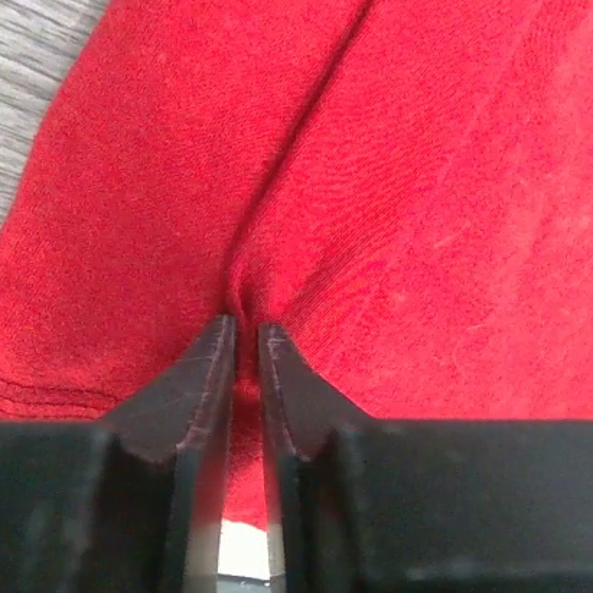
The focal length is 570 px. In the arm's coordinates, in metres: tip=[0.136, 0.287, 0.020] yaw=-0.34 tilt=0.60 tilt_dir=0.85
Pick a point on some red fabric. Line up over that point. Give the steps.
Red fabric: pixel (423, 150)
Spot straight below the gripper: (244, 337)
Error right in the picture ≈ 0.045 m
Error up in the picture ≈ 0.048 m
Picture right, in the arm's axes = (cos(yaw), sin(yaw)) = (cos(-0.34), sin(-0.34)) = (0.943, -0.333)
Picture up, in the arm's axes = (-sin(yaw), cos(yaw)) = (0.333, 0.943)
Move = error right × picture right + error up × picture up = 0.045 × (0.943, -0.333) + 0.048 × (0.333, 0.943) = (0.058, 0.030) m
New position = tip + move = (0.136, 0.287) + (0.058, 0.030) = (0.194, 0.317) m
Distance to move = √(0.058² + 0.030²) = 0.065 m
Lined up before moving (within 0.02 m)? 0.065 ≥ 0.02, so no
